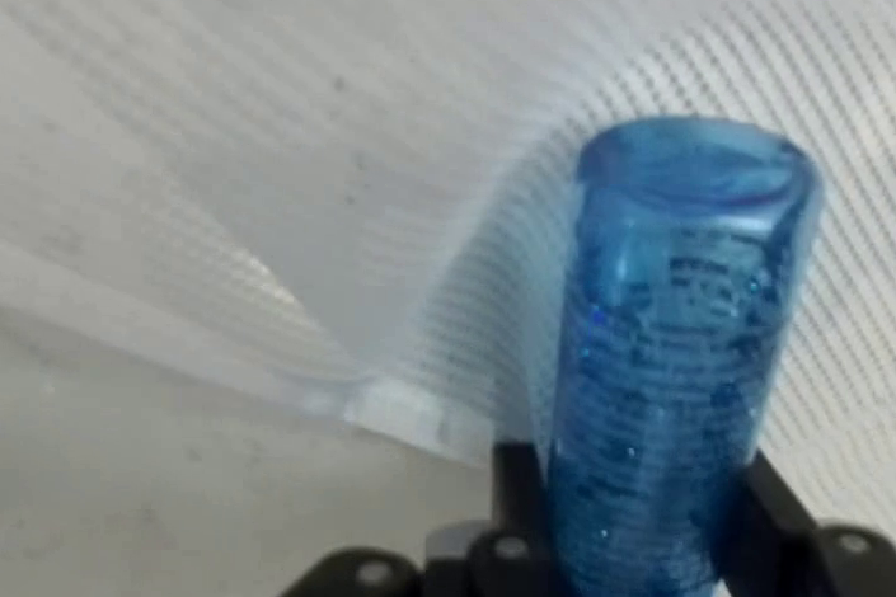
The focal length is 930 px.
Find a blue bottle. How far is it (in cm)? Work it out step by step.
Pixel: (672, 367)
Edge pixels: (558, 365), (759, 419)
Apparent size = √((759 − 558)² + (419 − 365)²) = 208 px
Physical size ≈ 3.0 cm
Distance = focal length × physical size ÷ apparent size = 930 × 3.0 ÷ 208 = 13.4 cm
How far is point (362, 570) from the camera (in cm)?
11.8
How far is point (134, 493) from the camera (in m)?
0.172
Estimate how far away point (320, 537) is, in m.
0.185
